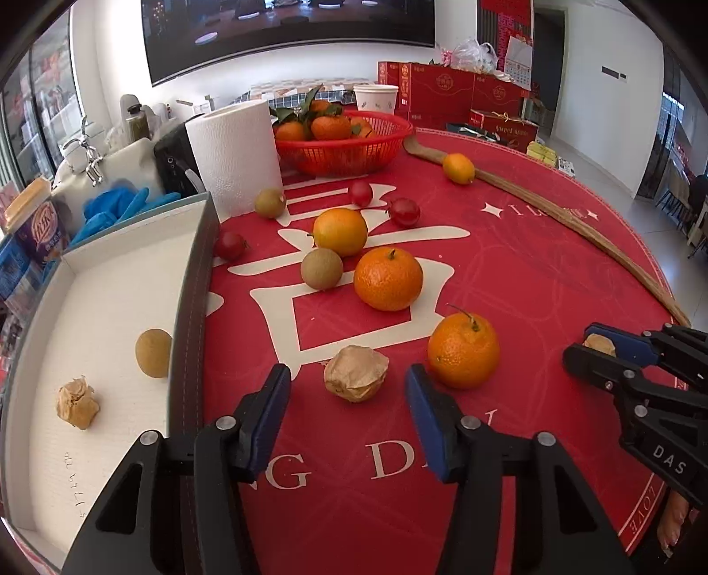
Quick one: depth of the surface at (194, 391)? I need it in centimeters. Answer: 11.3 centimeters
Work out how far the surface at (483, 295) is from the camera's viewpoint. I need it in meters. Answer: 0.159 meters
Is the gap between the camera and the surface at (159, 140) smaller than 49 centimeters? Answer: yes
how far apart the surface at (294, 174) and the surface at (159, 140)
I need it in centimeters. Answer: 16.7 centimeters
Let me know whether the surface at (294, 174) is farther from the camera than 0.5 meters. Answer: no
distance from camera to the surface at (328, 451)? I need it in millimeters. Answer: 107 millimeters
